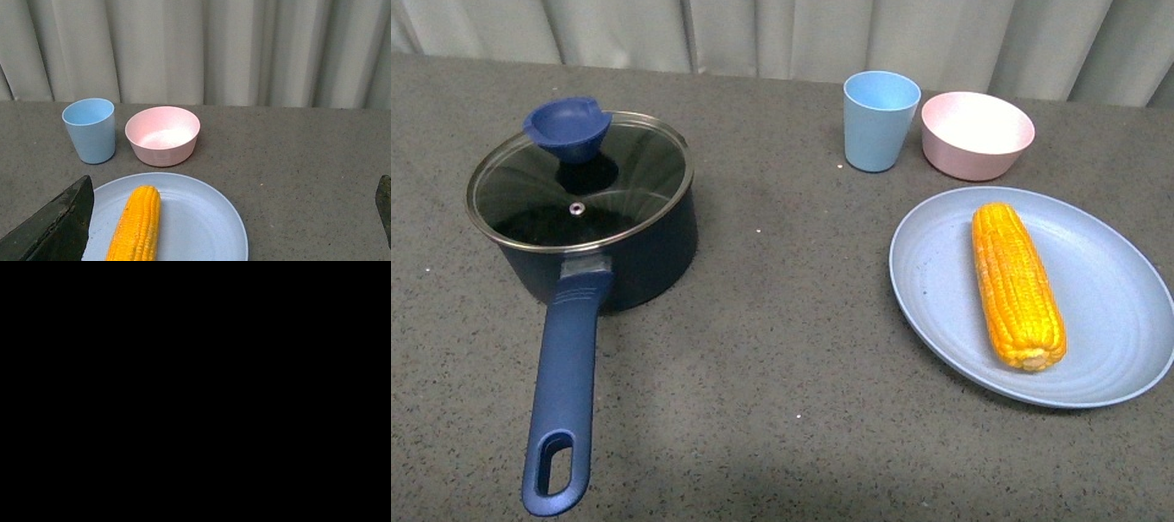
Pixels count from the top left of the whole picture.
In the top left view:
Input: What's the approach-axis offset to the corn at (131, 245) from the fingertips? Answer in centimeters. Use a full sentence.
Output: Measured along the approach axis, the fingertips are short of the corn at (131, 245) by 15.8 centimeters.
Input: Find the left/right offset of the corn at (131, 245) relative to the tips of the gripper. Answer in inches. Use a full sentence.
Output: Compared with the fingertips, the corn at (131, 245) sits off to the side by 3.1 inches left.
